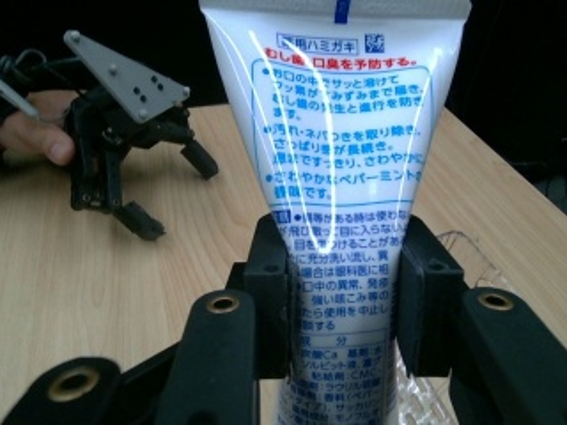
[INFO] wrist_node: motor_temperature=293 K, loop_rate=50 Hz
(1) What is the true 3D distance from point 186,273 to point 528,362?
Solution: 30.3 cm
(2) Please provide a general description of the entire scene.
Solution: A black gripper holds a white tube printed with Japanese text in front of the camera, above a light wood-coloured table. On the left, a hand is beside another black mechanical device with a grey metal plate. A clear, textured object is partly visible behind the gripper on the right, and the background is dark.
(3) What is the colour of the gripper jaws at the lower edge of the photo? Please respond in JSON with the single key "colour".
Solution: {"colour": "black"}
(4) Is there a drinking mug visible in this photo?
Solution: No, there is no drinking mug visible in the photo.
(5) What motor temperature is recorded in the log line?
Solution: 293 K
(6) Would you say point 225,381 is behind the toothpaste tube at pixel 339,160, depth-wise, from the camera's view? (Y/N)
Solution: N
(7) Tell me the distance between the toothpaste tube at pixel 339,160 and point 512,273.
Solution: 34.6 cm
